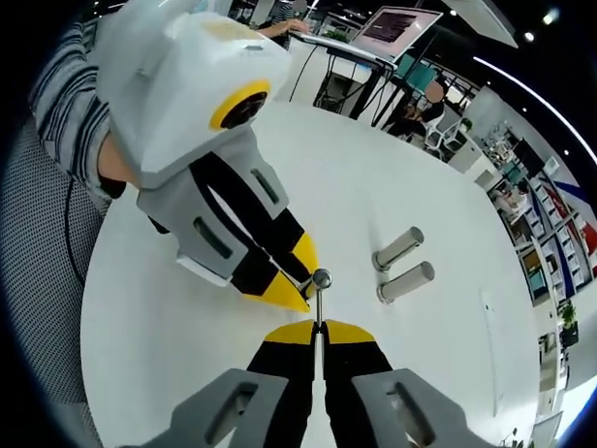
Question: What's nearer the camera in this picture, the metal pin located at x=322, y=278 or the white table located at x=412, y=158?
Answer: The metal pin

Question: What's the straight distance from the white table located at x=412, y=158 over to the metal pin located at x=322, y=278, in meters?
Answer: 0.466 m

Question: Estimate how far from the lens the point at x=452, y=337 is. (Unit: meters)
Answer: 0.188 m

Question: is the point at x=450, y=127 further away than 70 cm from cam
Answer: Yes

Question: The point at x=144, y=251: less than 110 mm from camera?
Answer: No

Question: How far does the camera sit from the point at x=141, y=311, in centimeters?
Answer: 11.9 cm

